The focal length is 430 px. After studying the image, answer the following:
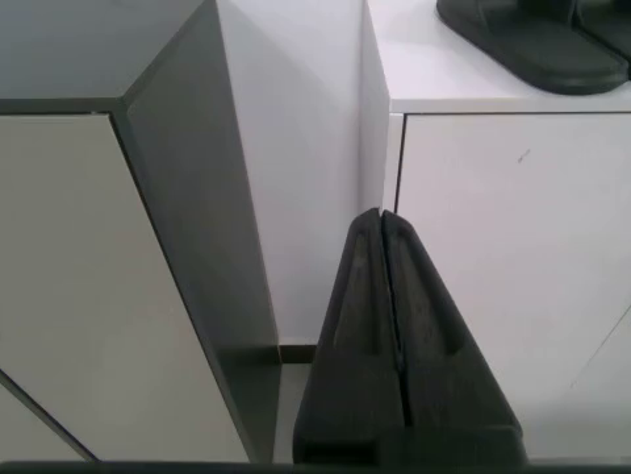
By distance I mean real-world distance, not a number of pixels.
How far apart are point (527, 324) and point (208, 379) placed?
0.329m

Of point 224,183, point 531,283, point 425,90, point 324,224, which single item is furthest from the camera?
point 324,224

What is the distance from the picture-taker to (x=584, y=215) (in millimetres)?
281

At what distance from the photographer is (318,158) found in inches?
21.59

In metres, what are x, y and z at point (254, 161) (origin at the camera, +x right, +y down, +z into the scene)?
(-0.077, -0.096, 0.557)

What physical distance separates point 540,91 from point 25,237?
0.353 metres

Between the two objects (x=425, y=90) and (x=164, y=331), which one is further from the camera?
(x=164, y=331)

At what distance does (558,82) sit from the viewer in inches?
9.05

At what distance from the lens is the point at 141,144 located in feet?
0.882

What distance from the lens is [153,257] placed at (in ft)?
1.083

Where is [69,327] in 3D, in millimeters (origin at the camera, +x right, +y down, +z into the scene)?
(-219, 81, 397)

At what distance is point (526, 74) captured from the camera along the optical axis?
0.800ft

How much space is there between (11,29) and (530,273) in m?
0.427

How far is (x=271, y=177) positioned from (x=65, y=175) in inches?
12.39

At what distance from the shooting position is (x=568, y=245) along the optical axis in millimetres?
303

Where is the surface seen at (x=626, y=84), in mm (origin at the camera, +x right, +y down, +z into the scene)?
(183, -90, 241)

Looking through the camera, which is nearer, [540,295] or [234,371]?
[540,295]

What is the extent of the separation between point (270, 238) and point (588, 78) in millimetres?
500

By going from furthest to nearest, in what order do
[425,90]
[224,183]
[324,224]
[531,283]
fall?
1. [324,224]
2. [224,183]
3. [531,283]
4. [425,90]

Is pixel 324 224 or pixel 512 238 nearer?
pixel 512 238

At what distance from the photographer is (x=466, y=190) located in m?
0.276

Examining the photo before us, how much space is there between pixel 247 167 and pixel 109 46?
270 millimetres

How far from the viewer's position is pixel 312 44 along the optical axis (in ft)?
1.456
